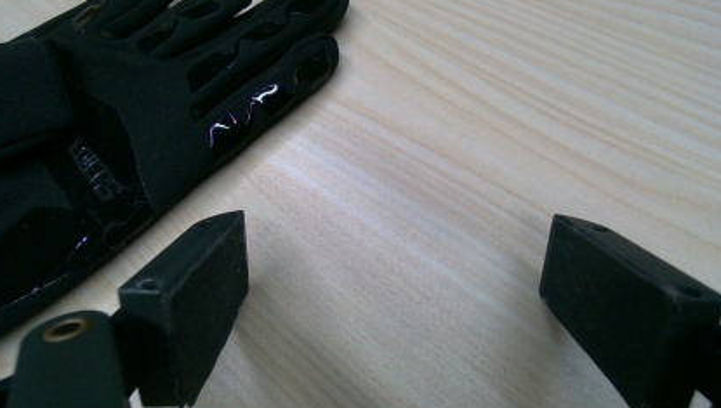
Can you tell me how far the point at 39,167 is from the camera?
107 mm

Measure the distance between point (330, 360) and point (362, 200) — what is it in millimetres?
47

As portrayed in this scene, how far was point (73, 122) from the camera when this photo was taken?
0.361 feet

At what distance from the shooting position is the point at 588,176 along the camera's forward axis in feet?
0.39

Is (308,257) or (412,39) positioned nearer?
(308,257)

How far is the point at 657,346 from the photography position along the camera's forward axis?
61mm

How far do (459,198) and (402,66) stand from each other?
6.0 cm

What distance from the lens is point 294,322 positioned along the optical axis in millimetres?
99

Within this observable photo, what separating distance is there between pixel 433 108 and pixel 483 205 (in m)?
0.04

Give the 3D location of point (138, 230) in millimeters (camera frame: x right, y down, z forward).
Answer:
(-64, 7, 107)

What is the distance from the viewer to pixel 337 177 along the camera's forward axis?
121 millimetres

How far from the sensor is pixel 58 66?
11.1cm

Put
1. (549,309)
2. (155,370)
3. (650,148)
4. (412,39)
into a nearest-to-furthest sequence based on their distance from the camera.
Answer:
1. (155,370)
2. (549,309)
3. (650,148)
4. (412,39)

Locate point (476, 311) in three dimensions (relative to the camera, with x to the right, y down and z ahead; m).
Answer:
(0.031, 0.028, 0.100)

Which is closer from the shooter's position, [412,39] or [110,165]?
[110,165]

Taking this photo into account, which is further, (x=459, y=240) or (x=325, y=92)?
(x=325, y=92)

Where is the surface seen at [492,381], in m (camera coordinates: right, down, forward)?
(0.032, 0.043, 0.092)

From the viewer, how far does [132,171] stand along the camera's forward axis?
0.11 meters

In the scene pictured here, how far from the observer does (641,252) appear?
0.07 metres

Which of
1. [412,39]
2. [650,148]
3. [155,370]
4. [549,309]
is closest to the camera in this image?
[155,370]

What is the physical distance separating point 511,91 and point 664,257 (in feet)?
0.24

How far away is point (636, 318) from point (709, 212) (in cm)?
7.7

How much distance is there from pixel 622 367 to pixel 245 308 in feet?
0.28
